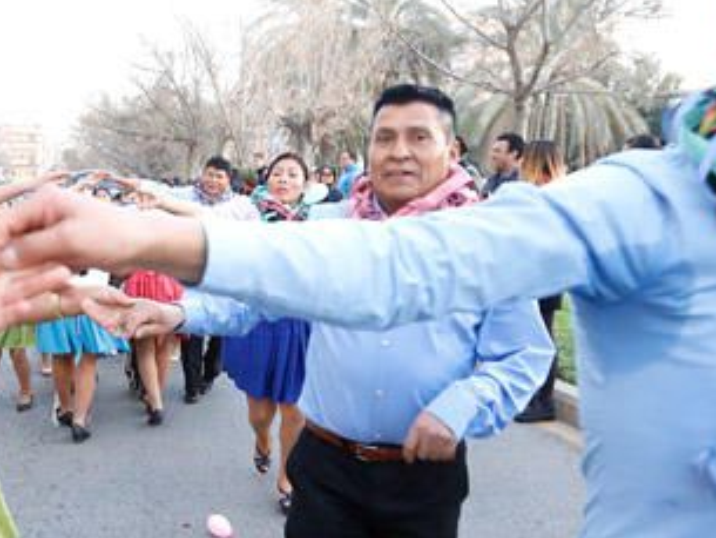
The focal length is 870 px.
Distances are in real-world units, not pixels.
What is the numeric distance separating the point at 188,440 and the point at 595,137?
2287 centimetres

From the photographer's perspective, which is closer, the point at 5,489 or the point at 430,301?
the point at 430,301

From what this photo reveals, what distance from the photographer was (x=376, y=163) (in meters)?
2.80

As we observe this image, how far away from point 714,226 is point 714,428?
0.28 m

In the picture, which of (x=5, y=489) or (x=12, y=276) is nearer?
(x=12, y=276)

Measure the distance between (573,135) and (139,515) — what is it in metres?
24.2

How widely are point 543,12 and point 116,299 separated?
848 centimetres

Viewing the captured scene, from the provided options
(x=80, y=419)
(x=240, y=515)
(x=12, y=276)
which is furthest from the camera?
(x=80, y=419)

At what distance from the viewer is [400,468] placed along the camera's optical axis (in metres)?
2.46

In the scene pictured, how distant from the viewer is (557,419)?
7.13 m

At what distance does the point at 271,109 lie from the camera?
24673 mm

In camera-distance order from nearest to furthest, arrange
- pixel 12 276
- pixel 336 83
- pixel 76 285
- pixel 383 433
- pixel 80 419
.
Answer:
pixel 12 276
pixel 76 285
pixel 383 433
pixel 80 419
pixel 336 83

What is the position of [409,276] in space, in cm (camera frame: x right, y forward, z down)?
(6, 117, 1)

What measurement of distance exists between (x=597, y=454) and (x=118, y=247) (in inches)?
34.7

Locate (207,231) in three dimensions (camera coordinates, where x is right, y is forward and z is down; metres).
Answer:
(-0.19, 1.09, -0.05)

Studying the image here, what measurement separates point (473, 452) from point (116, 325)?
4855 mm

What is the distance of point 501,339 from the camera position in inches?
102

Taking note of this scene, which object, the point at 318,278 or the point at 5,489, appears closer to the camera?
the point at 318,278

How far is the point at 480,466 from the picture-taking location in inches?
231

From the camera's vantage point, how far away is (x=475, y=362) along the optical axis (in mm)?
2624

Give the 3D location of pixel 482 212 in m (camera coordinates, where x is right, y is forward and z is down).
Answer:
(0.16, 1.29, -0.07)

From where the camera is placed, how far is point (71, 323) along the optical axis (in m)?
6.12

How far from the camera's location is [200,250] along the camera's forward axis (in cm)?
107
